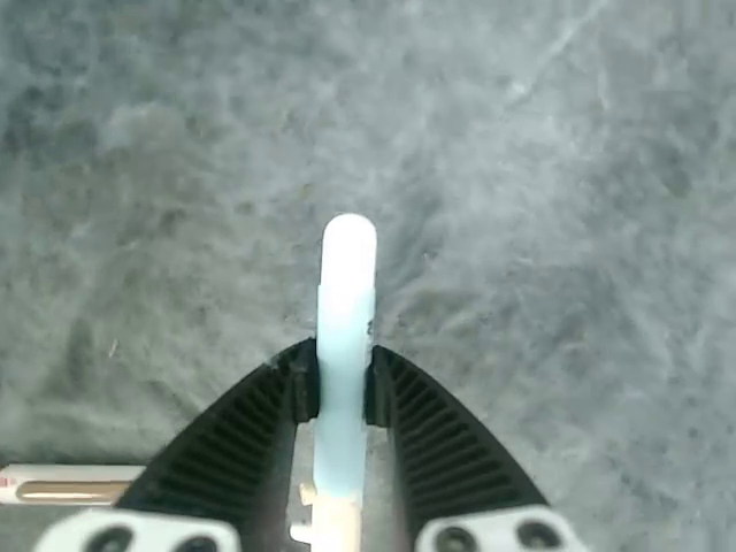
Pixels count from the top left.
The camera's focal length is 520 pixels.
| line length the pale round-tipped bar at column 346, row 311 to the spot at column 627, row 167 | 86 mm |
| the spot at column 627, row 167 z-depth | 140 mm |
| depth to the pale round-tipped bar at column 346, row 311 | 121 mm |
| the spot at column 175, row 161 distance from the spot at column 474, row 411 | 110 mm |
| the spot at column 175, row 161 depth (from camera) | 136 mm |
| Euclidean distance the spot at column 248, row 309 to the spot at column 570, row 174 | 96 mm |
